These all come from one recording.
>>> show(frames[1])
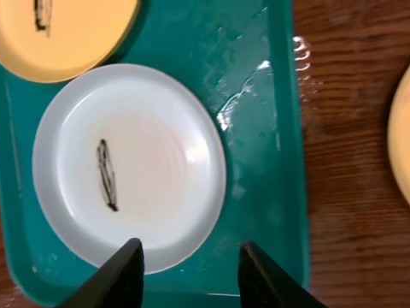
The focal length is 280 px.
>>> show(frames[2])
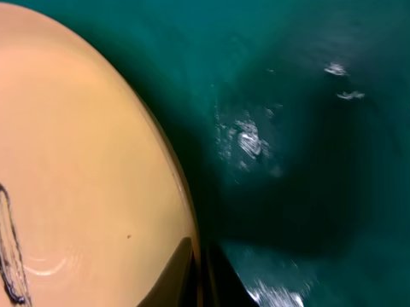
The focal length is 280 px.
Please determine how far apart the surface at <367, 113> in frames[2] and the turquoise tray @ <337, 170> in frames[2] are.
around 0.8 inches

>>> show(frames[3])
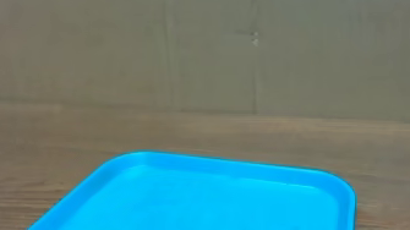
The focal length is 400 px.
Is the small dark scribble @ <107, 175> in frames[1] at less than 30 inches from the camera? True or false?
true

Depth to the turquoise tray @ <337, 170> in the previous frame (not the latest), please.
around 3.6 inches

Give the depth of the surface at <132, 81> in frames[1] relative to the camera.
around 9.5 inches

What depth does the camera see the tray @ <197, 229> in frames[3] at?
around 15.2 inches

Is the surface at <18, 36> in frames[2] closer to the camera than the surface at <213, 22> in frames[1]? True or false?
true

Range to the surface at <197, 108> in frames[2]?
around 4.0 inches

